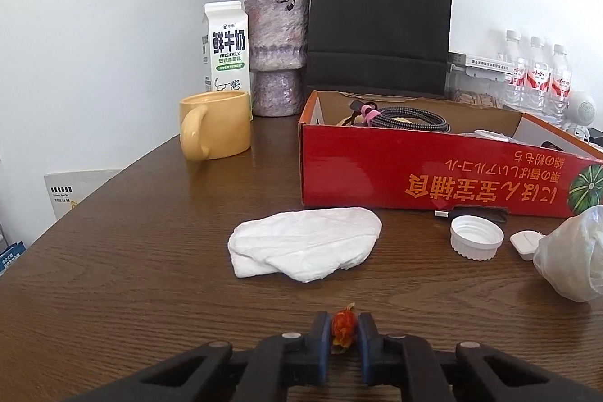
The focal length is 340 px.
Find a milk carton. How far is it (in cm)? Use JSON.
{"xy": [226, 47], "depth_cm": 48.7}
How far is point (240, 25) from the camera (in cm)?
48.0
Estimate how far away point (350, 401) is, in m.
0.139
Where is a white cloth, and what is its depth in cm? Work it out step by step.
Pixel: (306, 245)
Edges: (228, 253), (376, 241)
Size in the image = √((376 - 228)² + (253 - 241)²) = 148 px
Real size ≈ 10.1 cm
Depth = focal length · real size / size in the image = 340 · 10.1 / 148 = 23.2 cm
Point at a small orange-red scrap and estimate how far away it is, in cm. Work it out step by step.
Pixel: (344, 329)
Edges: (344, 308), (344, 351)
Size in the image = 351 - 308 = 43 px
Real size ≈ 2.2 cm
Depth = focal length · real size / size in the image = 340 · 2.2 / 43 = 17.4 cm
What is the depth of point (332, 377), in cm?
15.0
